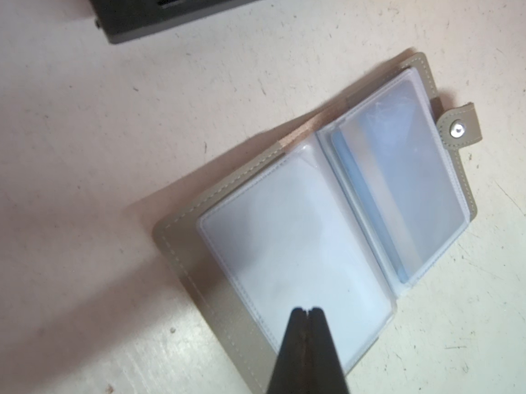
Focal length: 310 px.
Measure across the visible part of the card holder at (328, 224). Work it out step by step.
Real size ~ 16.7 cm
Edges: (211, 326), (480, 136)
Size in the image = sqrt((480 - 211)**2 + (326 - 136)**2) = 329 px
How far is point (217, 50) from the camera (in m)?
0.123
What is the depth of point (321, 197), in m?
0.138
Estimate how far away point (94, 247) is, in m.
0.107
